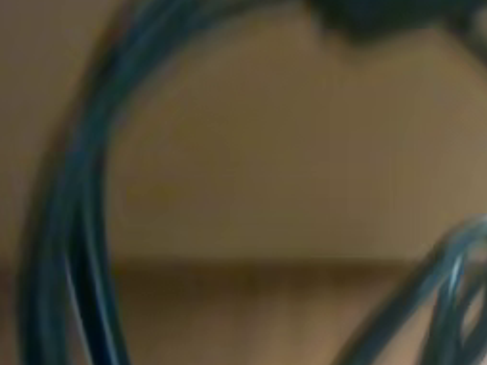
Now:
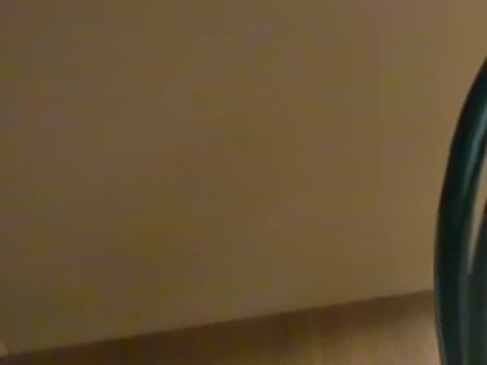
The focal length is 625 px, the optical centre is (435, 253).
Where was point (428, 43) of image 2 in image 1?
hidden
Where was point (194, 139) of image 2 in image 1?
[189, 75]
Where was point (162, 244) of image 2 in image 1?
[147, 175]
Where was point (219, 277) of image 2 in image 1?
[200, 215]
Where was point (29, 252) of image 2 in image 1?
[17, 162]
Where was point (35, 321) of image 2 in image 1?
[16, 230]
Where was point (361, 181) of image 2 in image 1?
[352, 142]
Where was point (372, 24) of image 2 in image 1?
out of view
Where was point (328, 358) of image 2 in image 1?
[291, 312]
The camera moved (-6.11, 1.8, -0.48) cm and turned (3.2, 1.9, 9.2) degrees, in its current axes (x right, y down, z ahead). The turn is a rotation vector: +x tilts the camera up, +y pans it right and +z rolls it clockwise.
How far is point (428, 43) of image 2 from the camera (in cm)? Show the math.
In image 1: hidden, so can't triangulate
Depth by eye ~ 82.8 cm
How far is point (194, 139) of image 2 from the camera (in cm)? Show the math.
In image 1: (189, 75)
Lens distortion: small
Corrected for the turn = (189, 75) rotated by (-3.2, -1.9, -9.2) degrees = (145, 153)
Disparity in x = 145 - 194 = -49 px
Pixels from centre = 145 - 435 = -290 px
Depth = (focal length * move right - pixels from centre * move ahead) / disparity = (625 * (-6.11) - (-290) * (-0.48)) / (-49) = (-3818.75 - 139.2) / (-49) = -3957.95 / (-49) = 80.8 cm
